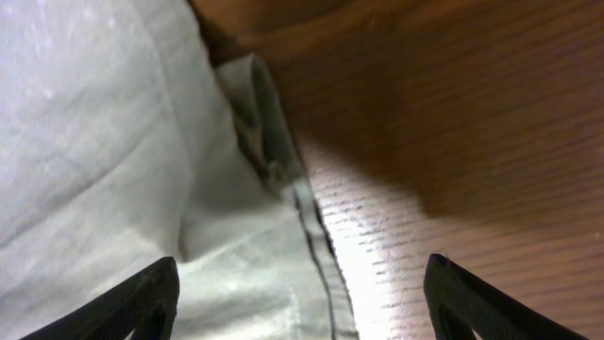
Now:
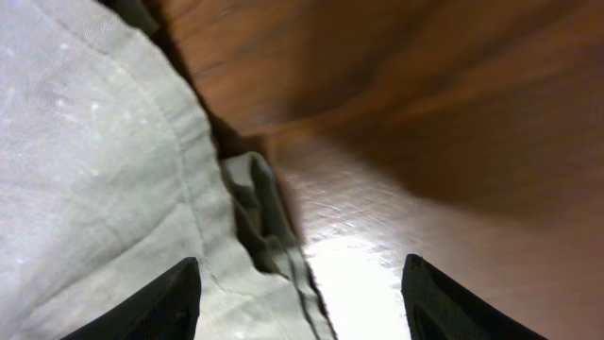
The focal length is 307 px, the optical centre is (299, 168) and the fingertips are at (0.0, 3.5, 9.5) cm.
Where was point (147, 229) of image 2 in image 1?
[119, 156]
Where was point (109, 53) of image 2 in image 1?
out of view
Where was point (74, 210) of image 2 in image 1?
[23, 143]
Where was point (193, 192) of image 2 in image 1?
[179, 104]
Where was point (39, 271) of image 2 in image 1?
out of view
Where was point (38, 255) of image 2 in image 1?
out of view
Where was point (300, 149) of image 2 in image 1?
[301, 60]
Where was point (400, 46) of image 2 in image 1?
out of view
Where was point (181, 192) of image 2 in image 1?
[163, 106]
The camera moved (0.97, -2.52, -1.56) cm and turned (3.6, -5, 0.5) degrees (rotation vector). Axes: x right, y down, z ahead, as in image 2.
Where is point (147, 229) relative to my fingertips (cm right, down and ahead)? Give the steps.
In image 1: (119, 156)
Lens distortion: small
Corrected for the turn = (119, 156) rotated by (-3.6, 5, -0.5) degrees = (153, 177)
Parallax in y = 177 - 229 = -52 px
Pixels from centre = 177 - 168 = 9 px
Depth = (focal length * move down - pixels from centre * move ahead) / parallax = (307 * (-2.52) - 9 * (-1.56)) / (-52) = (-773.64 - (-14.04)) / (-52) = -759.6 / (-52) = 14.6 cm
Right of the camera = (x - centre x) * depth / focal length = (147 - 299) * 14.6 / 307 = -7.2 cm
Down from the camera = (y - centre y) * depth / focal length = (229 - 168) * 14.6 / 307 = 2.9 cm
Offset = (right, down, depth) - fingertips = (-7.2, 2.9, 14.6) - (0.0, 3.5, 9.5) = (-7.2, -0.6, 5.1) cm
Between the fingers? no
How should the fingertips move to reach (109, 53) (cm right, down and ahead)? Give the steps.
In image 1: out of view, so can't triangulate
Estimated depth: about 12.9 cm
Right of the camera = (x - centre x) * depth / focal length = (109 - 299) * 12.9 / 307 = -8.0 cm
Down from the camera = (y - centre y) * depth / focal length = (53 - 168) * 12.9 / 307 = -4.8 cm
Offset = (right, down, depth) - fingertips = (-8.0, -4.8, 12.9) - (0.0, 3.5, 9.5) = (-8.0, -8.3, 3.4) cm
Between the fingers? no
